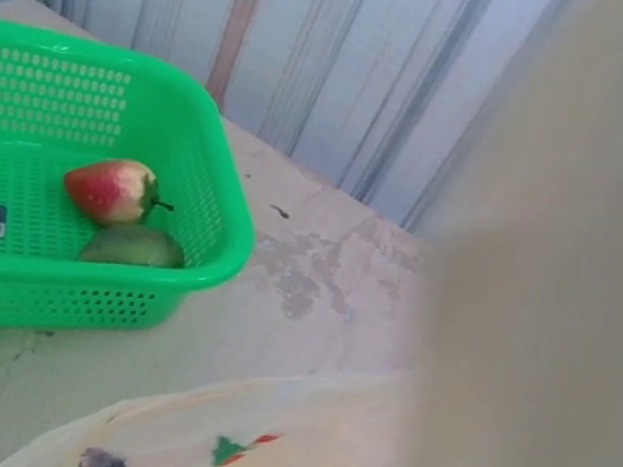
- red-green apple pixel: (x=111, y=191)
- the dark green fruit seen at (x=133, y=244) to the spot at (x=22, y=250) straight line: 9.7 cm.
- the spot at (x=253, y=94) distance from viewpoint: 75.8 cm.
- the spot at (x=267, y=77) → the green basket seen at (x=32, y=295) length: 44.6 cm.
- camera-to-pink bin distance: Not found.
